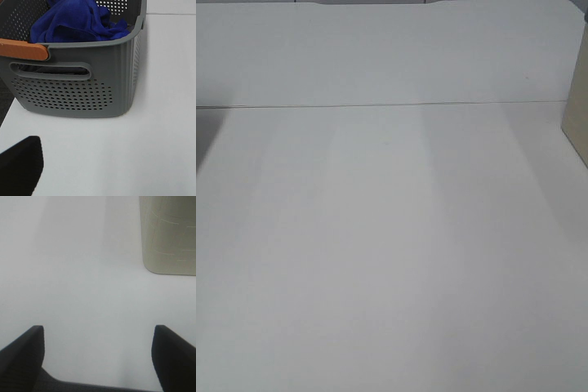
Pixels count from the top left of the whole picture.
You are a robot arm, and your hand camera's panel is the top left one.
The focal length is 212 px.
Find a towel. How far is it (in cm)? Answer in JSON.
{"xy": [77, 21], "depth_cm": 48.7}
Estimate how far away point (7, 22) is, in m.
0.41
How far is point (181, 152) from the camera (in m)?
0.38
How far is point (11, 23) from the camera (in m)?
0.42
